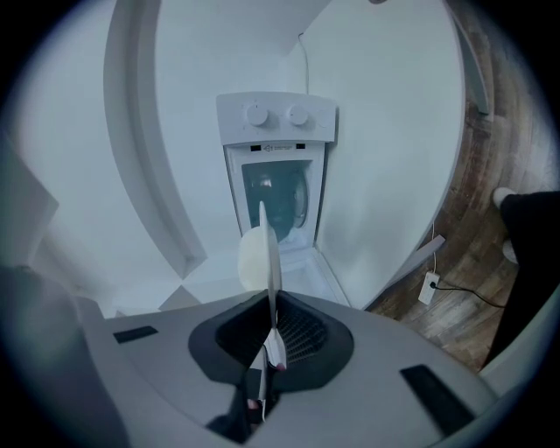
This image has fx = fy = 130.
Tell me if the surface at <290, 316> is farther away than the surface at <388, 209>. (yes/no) No
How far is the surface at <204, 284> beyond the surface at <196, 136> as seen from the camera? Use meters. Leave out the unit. 0.234
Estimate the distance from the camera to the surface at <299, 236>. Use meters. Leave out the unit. 0.469
